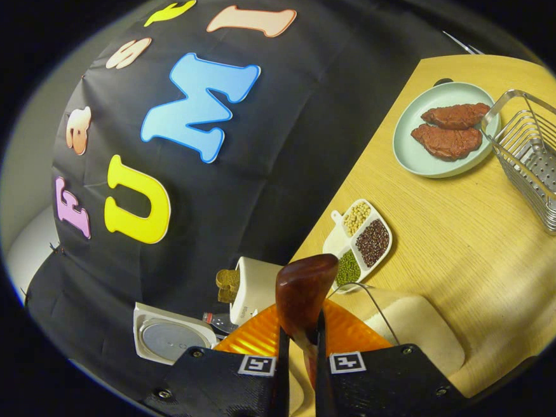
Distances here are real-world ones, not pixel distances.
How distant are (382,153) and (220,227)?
0.519m

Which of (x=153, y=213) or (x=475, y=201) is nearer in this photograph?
(x=475, y=201)

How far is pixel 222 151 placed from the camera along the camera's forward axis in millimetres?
537

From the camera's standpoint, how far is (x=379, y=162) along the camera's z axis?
0.377 metres

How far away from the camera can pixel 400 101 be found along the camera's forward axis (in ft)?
1.172

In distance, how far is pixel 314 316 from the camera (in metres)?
0.089

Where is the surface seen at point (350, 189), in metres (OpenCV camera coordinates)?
(0.168, -0.052, 0.454)

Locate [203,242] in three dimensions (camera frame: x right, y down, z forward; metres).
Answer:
(-0.256, 0.129, 0.660)

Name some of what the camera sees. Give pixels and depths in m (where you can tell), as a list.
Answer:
- wire basket (547, 160)
- wooden table (464, 248): 0.148 m
- wooden spoon (305, 290): 0.081 m
- pale plate (410, 154): 0.270 m
- cooker lid (169, 334): 0.366 m
- white chopstick holder (257, 287): 0.347 m

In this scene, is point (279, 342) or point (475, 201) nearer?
point (279, 342)

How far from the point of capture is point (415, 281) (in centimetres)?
19.7

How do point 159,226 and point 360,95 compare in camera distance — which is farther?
point 159,226

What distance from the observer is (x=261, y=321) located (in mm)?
100

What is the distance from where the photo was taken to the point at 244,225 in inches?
24.70

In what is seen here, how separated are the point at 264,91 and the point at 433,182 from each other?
0.463 meters

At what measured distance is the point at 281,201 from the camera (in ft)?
1.938

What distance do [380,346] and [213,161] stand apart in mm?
580

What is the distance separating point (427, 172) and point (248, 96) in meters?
0.470
